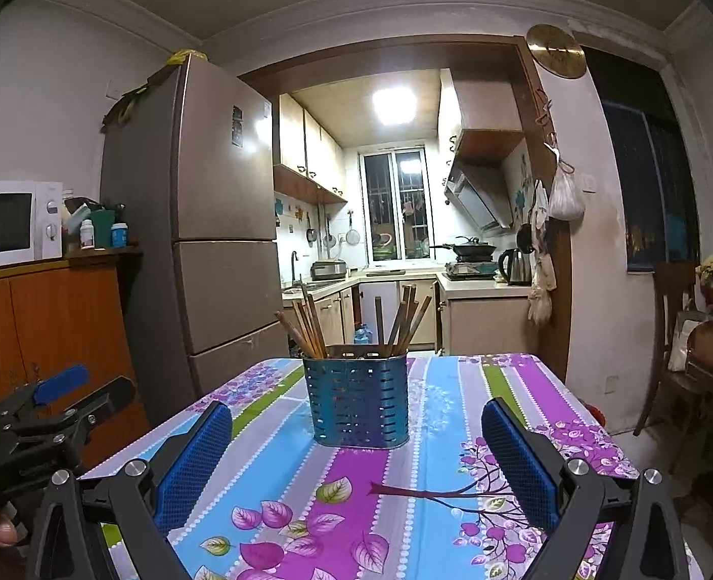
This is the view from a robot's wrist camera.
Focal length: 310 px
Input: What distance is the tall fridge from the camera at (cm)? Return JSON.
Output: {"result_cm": 95.3}
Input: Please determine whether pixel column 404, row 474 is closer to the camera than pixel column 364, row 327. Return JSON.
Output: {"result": true}
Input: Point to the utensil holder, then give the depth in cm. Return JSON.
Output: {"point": [357, 404], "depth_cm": 40.7}
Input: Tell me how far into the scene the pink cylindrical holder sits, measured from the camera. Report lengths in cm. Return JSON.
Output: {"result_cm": null}
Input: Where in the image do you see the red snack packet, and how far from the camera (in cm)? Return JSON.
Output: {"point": null, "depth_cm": null}
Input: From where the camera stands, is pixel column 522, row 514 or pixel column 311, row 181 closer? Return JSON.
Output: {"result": "pixel column 522, row 514"}
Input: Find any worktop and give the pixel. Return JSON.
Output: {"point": [408, 548]}
